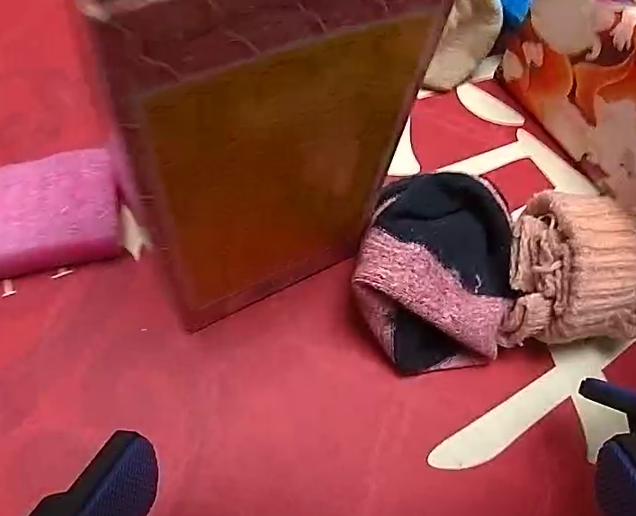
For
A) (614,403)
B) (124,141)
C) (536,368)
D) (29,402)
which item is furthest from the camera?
(536,368)

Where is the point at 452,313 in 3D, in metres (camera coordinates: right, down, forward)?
(0.044, 0.018, 0.178)

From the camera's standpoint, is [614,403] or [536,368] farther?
[536,368]

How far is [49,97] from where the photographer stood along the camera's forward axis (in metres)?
0.243

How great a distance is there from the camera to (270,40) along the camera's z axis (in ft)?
0.296

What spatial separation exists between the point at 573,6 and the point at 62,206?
0.735 ft

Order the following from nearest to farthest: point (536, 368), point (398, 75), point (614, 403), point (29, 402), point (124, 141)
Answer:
point (124, 141) < point (398, 75) < point (614, 403) < point (29, 402) < point (536, 368)

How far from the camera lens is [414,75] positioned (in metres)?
0.124

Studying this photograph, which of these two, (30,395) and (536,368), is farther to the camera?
(536,368)

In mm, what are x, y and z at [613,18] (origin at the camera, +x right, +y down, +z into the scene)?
(119, -101, 190)

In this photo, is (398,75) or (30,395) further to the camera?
(30,395)

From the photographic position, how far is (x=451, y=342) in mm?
197

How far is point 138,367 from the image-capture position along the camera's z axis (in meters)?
0.191

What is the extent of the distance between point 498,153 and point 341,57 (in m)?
0.171

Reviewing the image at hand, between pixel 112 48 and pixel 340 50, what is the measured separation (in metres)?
0.046

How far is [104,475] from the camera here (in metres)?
0.092

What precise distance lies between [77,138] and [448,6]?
0.186 metres

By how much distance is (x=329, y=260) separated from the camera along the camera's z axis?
208 mm

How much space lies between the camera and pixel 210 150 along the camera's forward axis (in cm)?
10.9

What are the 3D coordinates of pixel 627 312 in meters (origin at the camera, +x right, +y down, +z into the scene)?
(0.113, 0.019, 0.180)

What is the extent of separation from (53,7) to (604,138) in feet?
0.997

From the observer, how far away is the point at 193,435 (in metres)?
0.183
